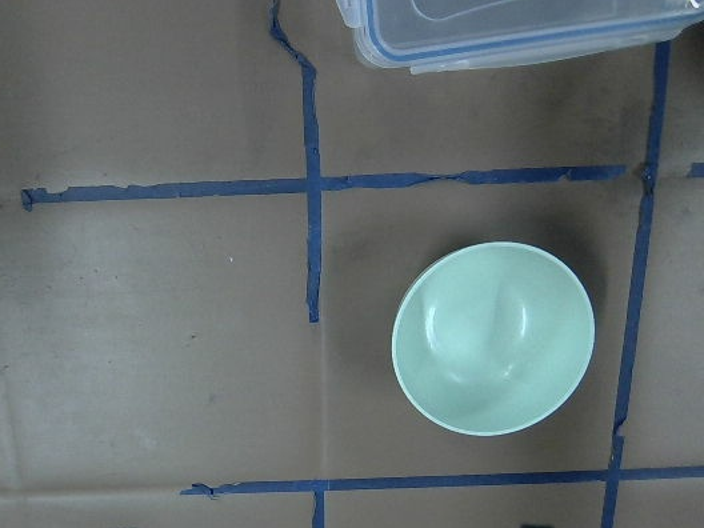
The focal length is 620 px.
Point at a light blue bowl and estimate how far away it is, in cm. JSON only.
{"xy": [495, 324], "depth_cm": 45.8}
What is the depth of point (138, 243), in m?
0.45
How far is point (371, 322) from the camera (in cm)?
46.3
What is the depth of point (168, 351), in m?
0.47
